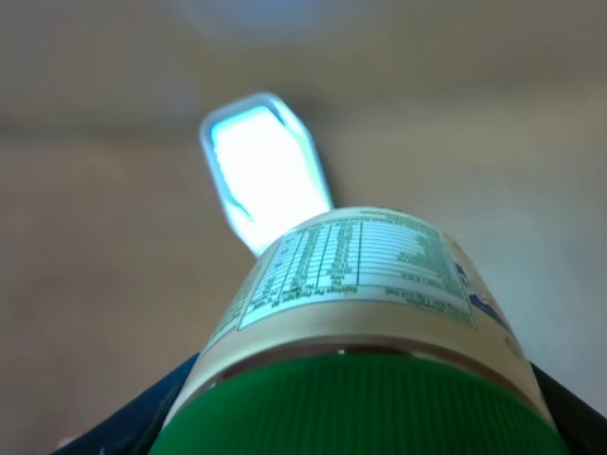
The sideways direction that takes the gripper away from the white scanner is right.
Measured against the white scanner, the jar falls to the right in the image.
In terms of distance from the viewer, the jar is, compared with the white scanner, closer.
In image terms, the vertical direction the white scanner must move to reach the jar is down.
